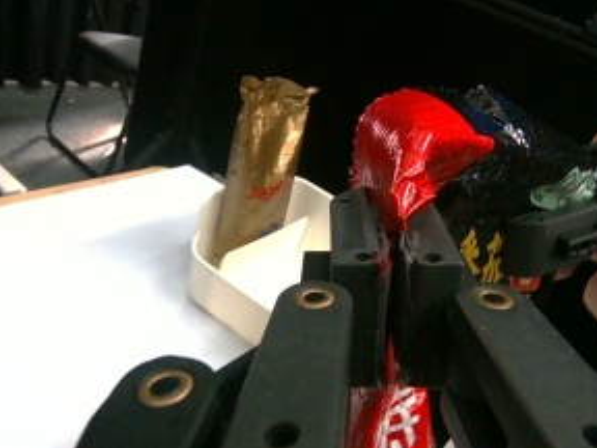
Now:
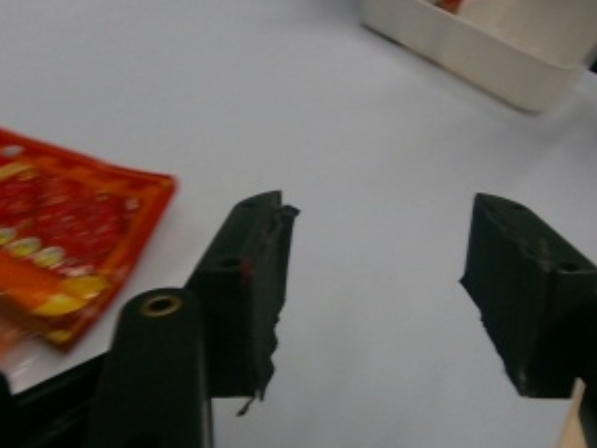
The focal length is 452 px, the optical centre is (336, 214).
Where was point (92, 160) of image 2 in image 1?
out of view
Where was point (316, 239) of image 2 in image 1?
out of view
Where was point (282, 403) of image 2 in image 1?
out of view
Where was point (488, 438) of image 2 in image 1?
out of view
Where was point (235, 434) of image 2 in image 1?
out of view
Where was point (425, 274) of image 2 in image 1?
out of view
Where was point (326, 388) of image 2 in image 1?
out of view
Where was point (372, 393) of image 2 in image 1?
out of view
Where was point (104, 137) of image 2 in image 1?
out of view
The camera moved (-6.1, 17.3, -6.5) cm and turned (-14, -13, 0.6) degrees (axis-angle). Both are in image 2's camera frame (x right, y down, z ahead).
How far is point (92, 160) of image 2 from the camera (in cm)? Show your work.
Match in image 1: out of view, so can't triangulate
Depth ~ 22.0 cm
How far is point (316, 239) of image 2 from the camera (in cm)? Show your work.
Match in image 1: out of view, so can't triangulate
Depth ~ 24.3 cm
